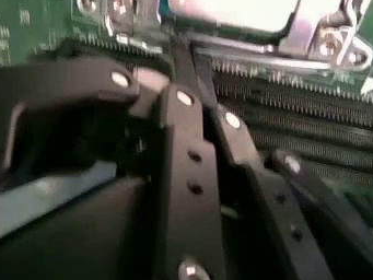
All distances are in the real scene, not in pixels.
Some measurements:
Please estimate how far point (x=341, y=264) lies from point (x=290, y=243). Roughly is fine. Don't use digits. Three centimetres.
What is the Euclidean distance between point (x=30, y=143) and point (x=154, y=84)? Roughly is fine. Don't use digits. Four centimetres.
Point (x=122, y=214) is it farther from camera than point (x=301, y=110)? No.
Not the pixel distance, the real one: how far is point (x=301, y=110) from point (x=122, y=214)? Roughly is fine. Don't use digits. Ten centimetres.
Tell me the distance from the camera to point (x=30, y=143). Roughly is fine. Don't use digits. Nine centimetres.
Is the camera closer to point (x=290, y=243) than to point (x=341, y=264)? Yes.
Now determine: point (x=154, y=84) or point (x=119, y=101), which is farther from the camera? Point (x=154, y=84).
